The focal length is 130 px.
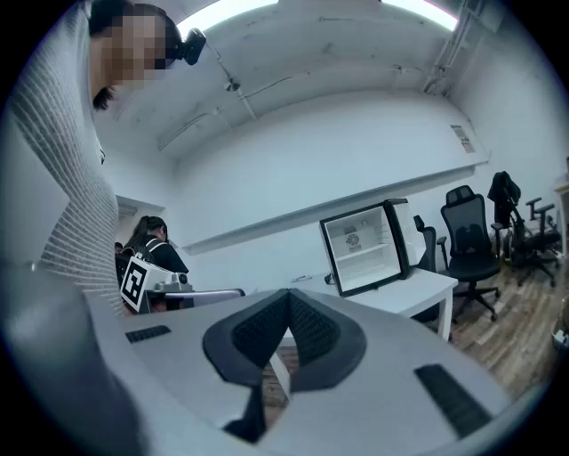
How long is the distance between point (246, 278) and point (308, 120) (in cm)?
225.7

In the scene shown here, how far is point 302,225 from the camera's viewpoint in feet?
5.017

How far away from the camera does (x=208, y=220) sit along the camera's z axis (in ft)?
5.652

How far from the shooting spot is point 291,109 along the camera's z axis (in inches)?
65.12

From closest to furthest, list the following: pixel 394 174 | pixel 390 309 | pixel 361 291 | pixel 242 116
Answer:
pixel 390 309 < pixel 361 291 < pixel 394 174 < pixel 242 116

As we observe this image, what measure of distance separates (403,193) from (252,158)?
1967 millimetres

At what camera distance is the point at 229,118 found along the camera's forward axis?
5.498ft

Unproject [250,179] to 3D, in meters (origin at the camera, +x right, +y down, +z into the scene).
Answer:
(-0.488, -0.586, 1.643)

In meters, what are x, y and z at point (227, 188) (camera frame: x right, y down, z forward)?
(-0.833, -0.501, 1.708)

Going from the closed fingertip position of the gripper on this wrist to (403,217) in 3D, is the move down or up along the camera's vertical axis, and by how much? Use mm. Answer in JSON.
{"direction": "up", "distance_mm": 101}

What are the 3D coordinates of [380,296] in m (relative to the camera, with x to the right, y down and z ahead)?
(0.474, 0.367, 0.569)

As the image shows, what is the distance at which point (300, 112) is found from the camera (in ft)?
5.305

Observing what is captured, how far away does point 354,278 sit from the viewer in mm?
835

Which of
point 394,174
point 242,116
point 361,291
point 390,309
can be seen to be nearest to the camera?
point 390,309

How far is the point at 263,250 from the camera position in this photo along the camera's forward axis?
159.2 centimetres

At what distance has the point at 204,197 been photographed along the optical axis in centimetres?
179.1

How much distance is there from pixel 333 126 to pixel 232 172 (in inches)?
58.92

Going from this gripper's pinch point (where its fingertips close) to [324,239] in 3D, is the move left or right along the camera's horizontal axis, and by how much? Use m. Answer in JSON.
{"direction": "right", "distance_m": 0.222}

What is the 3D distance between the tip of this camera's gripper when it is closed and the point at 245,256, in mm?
1652

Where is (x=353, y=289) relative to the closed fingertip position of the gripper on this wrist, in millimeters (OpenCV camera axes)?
(387, 325, 590)

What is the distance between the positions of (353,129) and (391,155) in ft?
1.910

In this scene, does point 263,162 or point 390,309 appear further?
point 263,162

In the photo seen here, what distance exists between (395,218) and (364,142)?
125.0cm

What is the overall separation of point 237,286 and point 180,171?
229.4cm

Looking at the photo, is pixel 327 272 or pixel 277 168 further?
pixel 277 168

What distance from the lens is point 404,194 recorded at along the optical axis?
1.303 m

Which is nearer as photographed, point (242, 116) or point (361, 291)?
point (361, 291)
